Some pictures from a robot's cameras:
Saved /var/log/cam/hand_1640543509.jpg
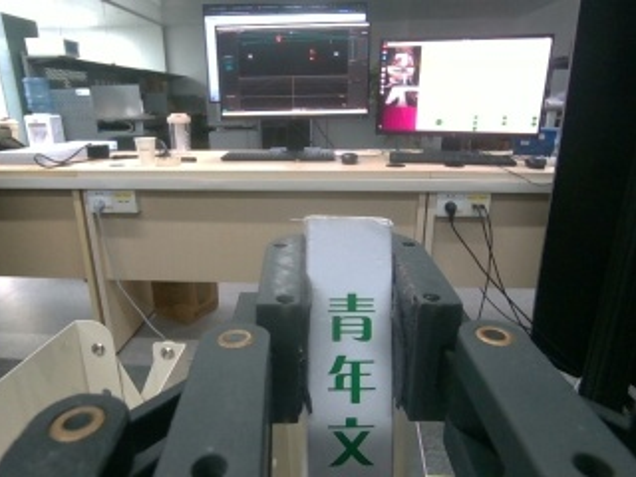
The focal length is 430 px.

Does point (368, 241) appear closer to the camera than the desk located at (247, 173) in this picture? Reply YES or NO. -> YES
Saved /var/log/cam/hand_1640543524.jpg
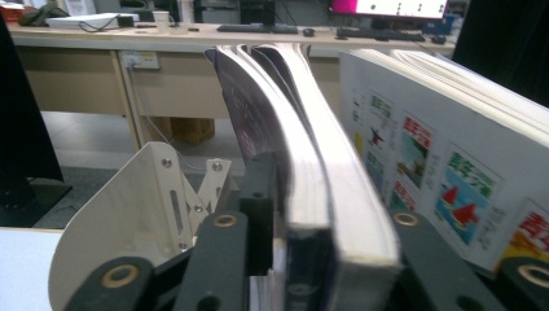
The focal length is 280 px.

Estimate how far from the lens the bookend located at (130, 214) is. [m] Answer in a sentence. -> In this image, the depth of the bookend located at (130, 214) is roughly 0.23 m.
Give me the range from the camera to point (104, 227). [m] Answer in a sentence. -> Point (104, 227) is at a depth of 0.20 m.
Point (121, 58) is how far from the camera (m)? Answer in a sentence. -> In camera coordinates, point (121, 58) has a depth of 1.36 m.
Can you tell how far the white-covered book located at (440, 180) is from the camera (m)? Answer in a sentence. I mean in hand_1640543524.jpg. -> The white-covered book located at (440, 180) lies at roughly 0.11 m from the camera.
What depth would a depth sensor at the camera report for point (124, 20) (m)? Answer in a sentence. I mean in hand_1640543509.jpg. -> The image puts point (124, 20) at a depth of 4.34 m.
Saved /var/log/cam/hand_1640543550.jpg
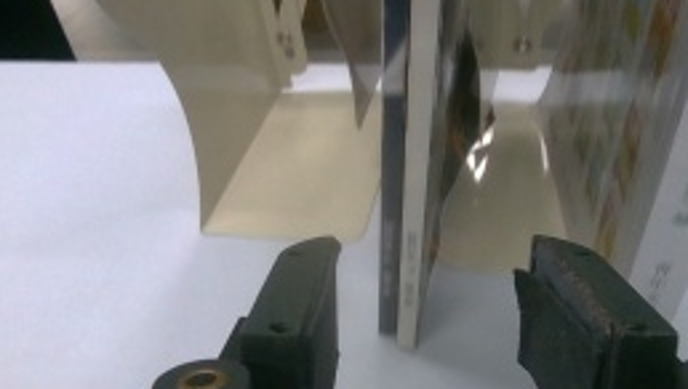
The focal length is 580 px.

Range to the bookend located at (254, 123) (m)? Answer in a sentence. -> The image puts the bookend located at (254, 123) at a depth of 0.36 m.
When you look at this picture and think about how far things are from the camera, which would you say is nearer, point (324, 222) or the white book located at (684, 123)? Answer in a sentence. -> Of point (324, 222) and the white book located at (684, 123), nearest the camera position is the white book located at (684, 123).
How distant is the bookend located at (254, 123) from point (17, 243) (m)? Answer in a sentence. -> In the real scene, point (17, 243) and the bookend located at (254, 123) are separated by 0.14 m, point to point.
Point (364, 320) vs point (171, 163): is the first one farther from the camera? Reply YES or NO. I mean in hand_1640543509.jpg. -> NO
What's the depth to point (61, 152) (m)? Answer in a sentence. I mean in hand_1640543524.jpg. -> Seen from the camera, point (61, 152) lies at a depth of 1.82 m.
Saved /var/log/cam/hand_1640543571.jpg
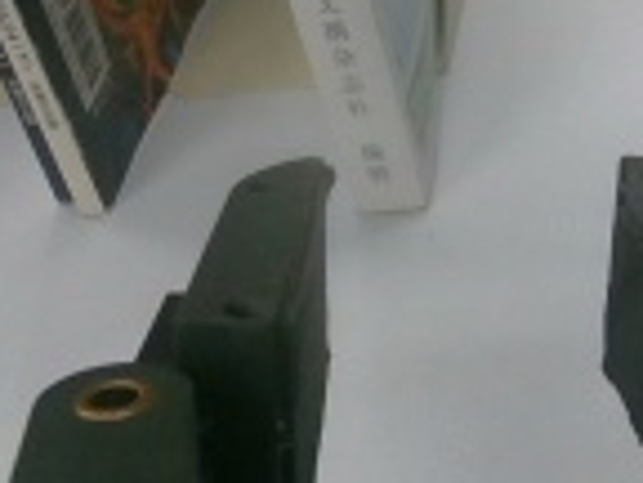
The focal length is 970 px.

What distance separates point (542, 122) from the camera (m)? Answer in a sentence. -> Seen from the camera, point (542, 122) lies at a depth of 0.23 m.
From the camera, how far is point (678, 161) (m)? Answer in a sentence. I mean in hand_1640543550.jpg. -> The range from the camera to point (678, 161) is 0.14 m.
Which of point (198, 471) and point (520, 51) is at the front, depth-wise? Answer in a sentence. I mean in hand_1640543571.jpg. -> Between point (520, 51) and point (198, 471), the nearer to the camera turns out to be point (198, 471).
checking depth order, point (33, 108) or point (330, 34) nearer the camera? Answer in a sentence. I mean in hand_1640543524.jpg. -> Looking at point (33, 108) and point (330, 34), the camera sits closer to point (33, 108).
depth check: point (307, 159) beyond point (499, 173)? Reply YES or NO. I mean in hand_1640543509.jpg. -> YES
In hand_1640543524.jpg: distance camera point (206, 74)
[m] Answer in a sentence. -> From the look of it, point (206, 74) is 1.40 m from the camera.
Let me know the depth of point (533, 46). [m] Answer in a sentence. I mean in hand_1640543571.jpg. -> The scene depth at point (533, 46) is 0.25 m.
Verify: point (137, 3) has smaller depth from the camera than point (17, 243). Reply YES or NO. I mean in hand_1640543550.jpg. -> YES
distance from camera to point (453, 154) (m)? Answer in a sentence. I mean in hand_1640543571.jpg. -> Measured from the camera, point (453, 154) is 0.23 m away.
